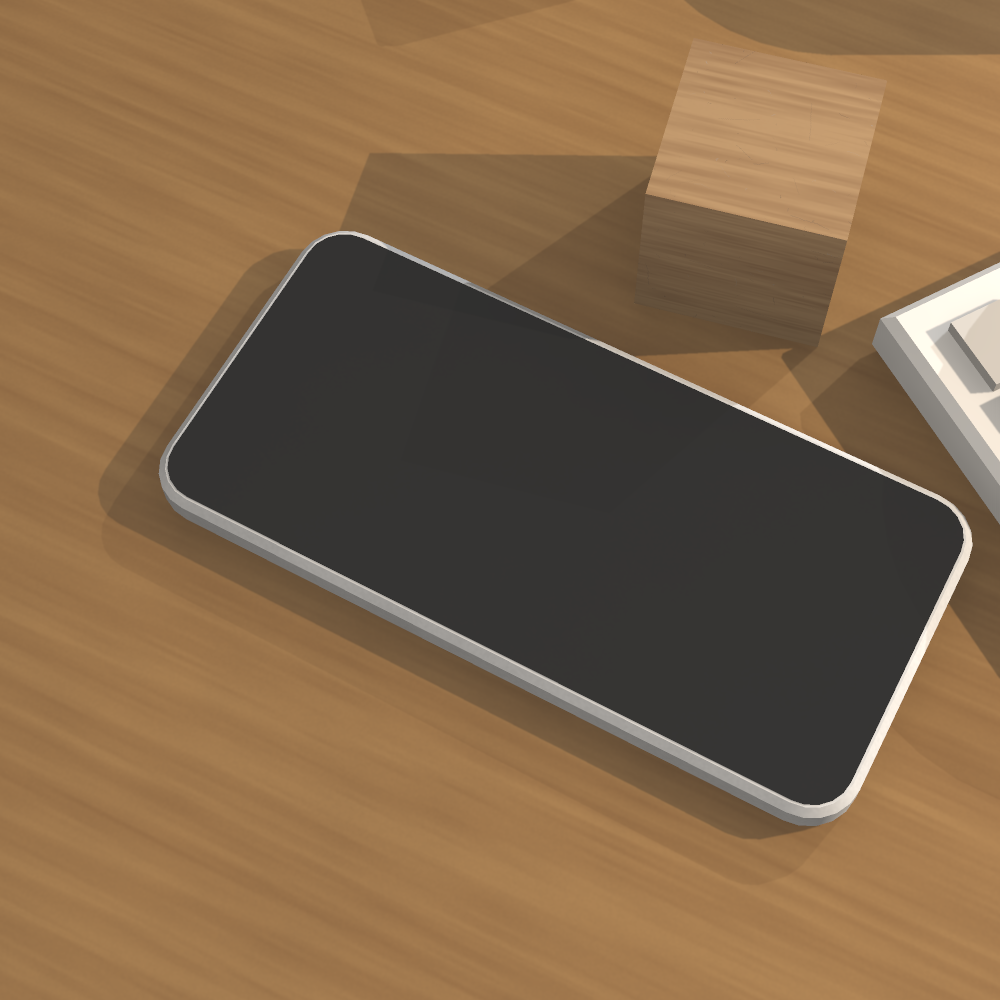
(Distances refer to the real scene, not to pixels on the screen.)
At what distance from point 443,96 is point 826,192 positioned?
10.1 cm

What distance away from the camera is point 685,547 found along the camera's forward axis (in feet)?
1.190

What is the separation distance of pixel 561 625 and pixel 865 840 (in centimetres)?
6.9

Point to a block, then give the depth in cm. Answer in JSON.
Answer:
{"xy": [755, 190], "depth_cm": 36.1}

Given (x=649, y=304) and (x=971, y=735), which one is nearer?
(x=971, y=735)

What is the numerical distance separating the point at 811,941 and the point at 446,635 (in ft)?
0.286

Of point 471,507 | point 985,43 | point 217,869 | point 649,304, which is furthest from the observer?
point 985,43

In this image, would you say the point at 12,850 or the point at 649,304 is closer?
the point at 12,850

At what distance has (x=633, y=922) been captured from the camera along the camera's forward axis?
0.339 meters

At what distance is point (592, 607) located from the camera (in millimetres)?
357

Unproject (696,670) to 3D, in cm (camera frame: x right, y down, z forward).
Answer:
(3.7, 3.2, 35.1)

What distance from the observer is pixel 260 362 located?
0.382 metres

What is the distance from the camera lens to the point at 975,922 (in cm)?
33.9

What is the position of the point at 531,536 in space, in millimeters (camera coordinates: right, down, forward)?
(6, 7, 364)

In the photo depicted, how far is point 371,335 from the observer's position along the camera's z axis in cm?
38.4

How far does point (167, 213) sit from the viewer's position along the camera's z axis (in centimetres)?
40.8

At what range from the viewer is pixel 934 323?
378 millimetres
